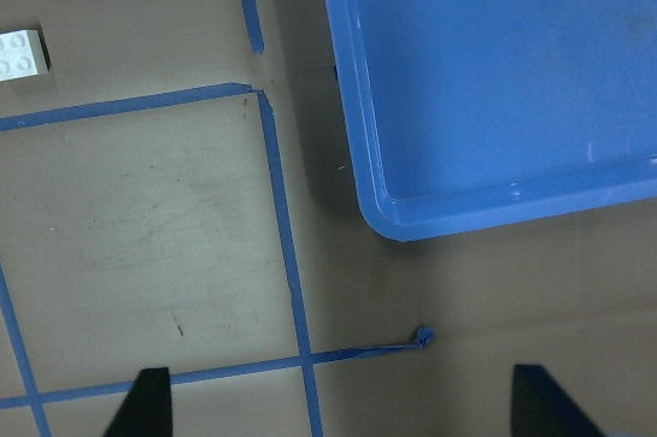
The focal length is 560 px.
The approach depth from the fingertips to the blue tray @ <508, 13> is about 276 mm.
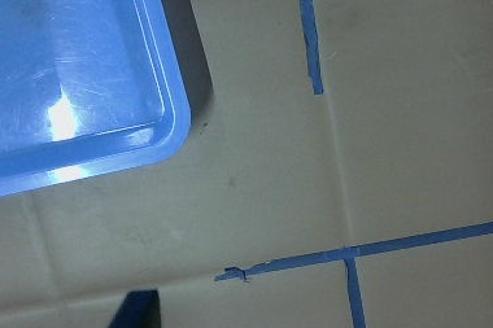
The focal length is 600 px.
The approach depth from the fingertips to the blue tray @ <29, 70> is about 303 mm.
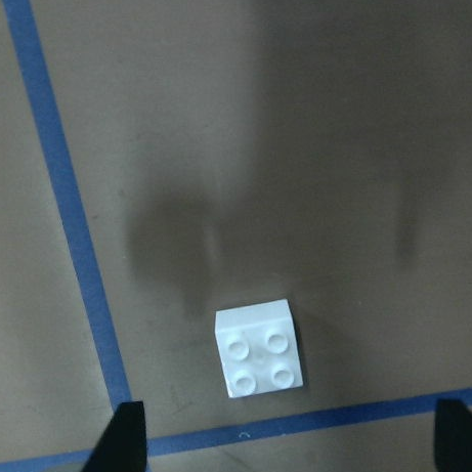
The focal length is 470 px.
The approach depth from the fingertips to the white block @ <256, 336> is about 34 mm.
